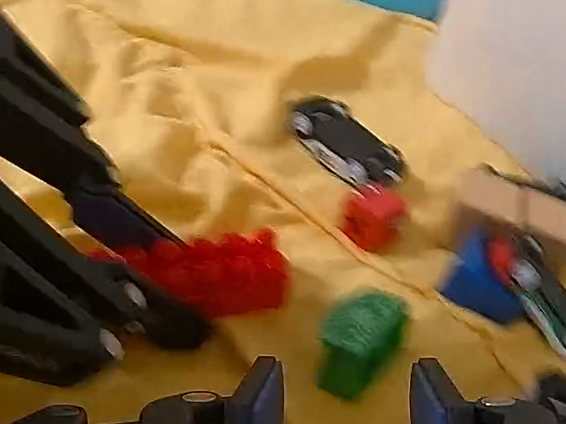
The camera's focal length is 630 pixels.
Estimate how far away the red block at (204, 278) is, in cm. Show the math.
True size ≈ 2.7 cm
Endpoints: (200, 239), (209, 318)
Apparent size = √((209 - 200)² + (318 - 239)²) = 80 px
Depth = focal length · true size / apparent size = 630 · 2.7 / 80 = 21.3 cm
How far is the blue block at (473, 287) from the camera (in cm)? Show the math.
True size ≈ 2.1 cm
Endpoints: (449, 300), (495, 276)
Apparent size = √((495 - 449)² + (300 - 276)²) = 52 px
Depth = focal length · true size / apparent size = 630 · 2.1 / 52 = 25.4 cm
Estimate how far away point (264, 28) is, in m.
0.379
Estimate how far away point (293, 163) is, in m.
0.296
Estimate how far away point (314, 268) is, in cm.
24.8
